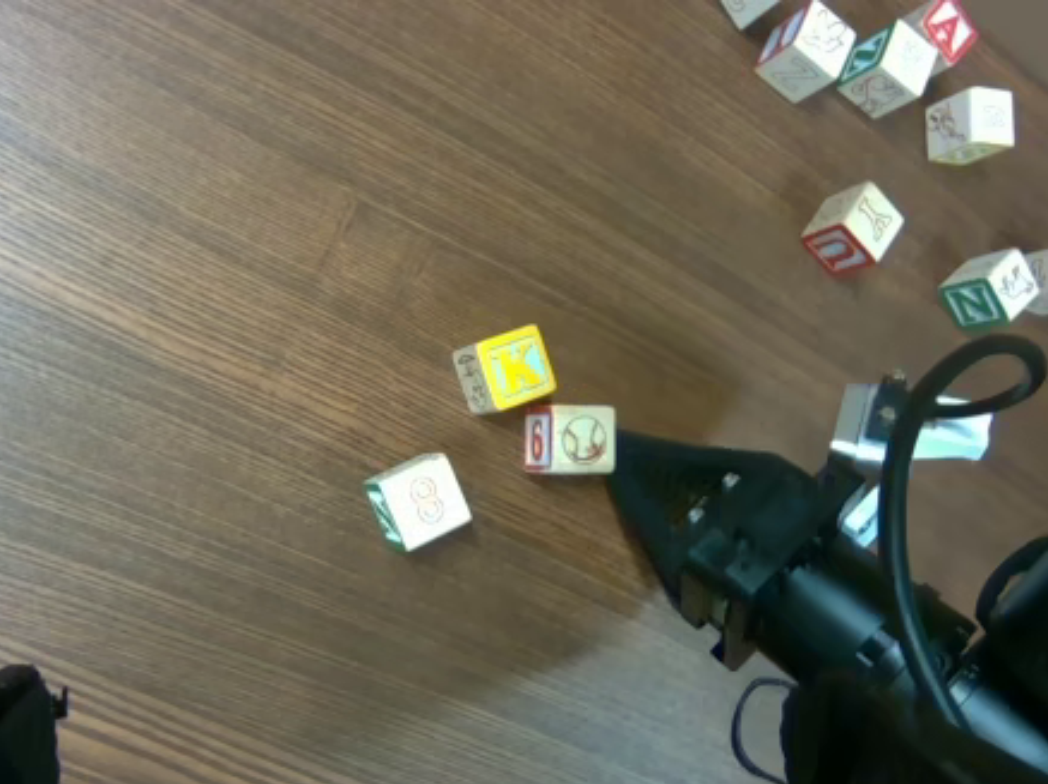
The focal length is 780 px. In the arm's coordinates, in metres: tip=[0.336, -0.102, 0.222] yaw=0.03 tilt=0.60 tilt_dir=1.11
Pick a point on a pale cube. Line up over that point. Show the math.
Pale cube: at (420, 507)
Going straight down, the gripper lands at: (252, 549)
Gap right in the picture ~ 0.061 m
Gap up in the picture ~ 0.018 m
Picture right, in the arm's axes = (cos(yaw), sin(yaw)) = (cos(0.03), sin(0.03)) = (1.000, 0.030)
Picture up, in the arm's axes = (-sin(yaw), cos(yaw)) = (-0.030, 1.000)
Move = gap right * picture right + gap up * picture up = 0.061 * (1.000, 0.030) + 0.018 * (-0.030, 1.000) = (0.060, 0.020) m
Target = tip + move = (0.336, -0.102) + (0.060, 0.020) = (0.396, -0.082) m
Distance to move = sqrt(0.060**2 + 0.020**2) = 0.063 m
Lined up to begin with (within 0.02 m)? 0.063 >= 0.02, so no
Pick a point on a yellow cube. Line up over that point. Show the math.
Yellow cube: at (507, 375)
Going straight down, the gripper lands at: (252, 549)
Gap right in the picture ~ 0.097 m
Gap up in the picture ~ 0.072 m
Picture right, in the arm's axes = (cos(yaw), sin(yaw)) = (cos(0.03), sin(0.03)) = (1.000, 0.030)
Picture up, in the arm's axes = (-sin(yaw), cos(yaw)) = (-0.030, 1.000)
Move = gap right * picture right + gap up * picture up = 0.097 * (1.000, 0.030) + 0.072 * (-0.030, 1.000) = (0.095, 0.075) m
Target = tip + move = (0.336, -0.102) + (0.095, 0.075) = (0.431, -0.027) m
Distance to move = sqrt(0.095**2 + 0.075**2) = 0.121 m
Lined up to begin with (within 0.02 m)? 0.121 >= 0.02, so no
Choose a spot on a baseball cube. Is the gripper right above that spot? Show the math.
Baseball cube: at (852, 228)
Going straight down, the gripper lands at: (252, 549)
Gap right in the picture ~ 0.280 m
Gap up in the picture ~ 0.156 m
Picture right, in the arm's axes = (cos(yaw), sin(yaw)) = (cos(0.03), sin(0.03)) = (1.000, 0.030)
Picture up, in the arm's axes = (-sin(yaw), cos(yaw)) = (-0.030, 1.000)
Move = gap right * picture right + gap up * picture up = 0.280 * (1.000, 0.030) + 0.156 * (-0.030, 1.000) = (0.275, 0.164) m
Target = tip + move = (0.336, -0.102) + (0.275, 0.164) = (0.611, 0.062) m
Distance to move = sqrt(0.275**2 + 0.164**2) = 0.320 m
Lined up (within 0.02 m)? 0.320 >= 0.02, so no
